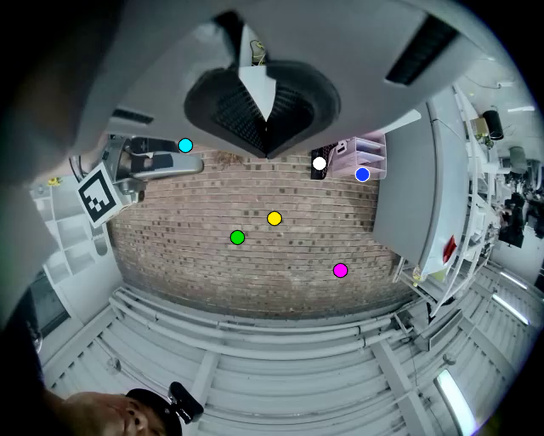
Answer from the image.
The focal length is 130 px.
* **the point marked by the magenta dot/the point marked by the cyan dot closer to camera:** point marked by the cyan dot
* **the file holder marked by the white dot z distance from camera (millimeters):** 857
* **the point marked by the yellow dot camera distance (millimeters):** 998
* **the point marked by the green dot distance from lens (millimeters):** 1045
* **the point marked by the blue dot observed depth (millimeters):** 828
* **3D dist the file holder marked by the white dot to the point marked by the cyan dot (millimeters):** 1105
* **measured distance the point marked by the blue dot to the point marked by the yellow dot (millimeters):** 770
